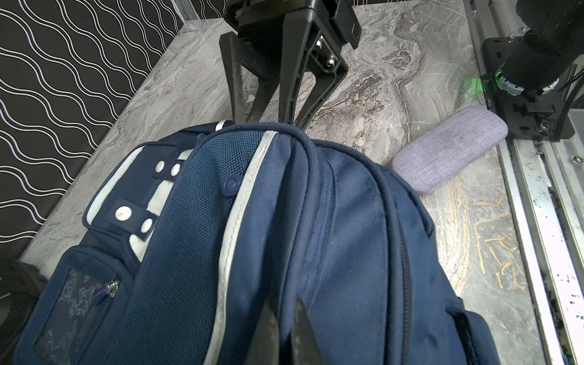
Pixel (75, 232) — depth (millimetres)?
371mm.

Determine whether pixel (341, 122) or pixel (547, 317) is closer to the camera.
Pixel (547, 317).

What's the depth of pixel (286, 268) in this frame (millimetres)?
86mm.

Find the distance between pixel (87, 181) and the camera. Report lengths in millimetres.
420mm.

Which sits further from the lens, pixel (470, 290) or pixel (140, 173)?
Pixel (140, 173).

how far between pixel (75, 232) and pixel (286, 268)
Report lengths in millimetres.
468mm.

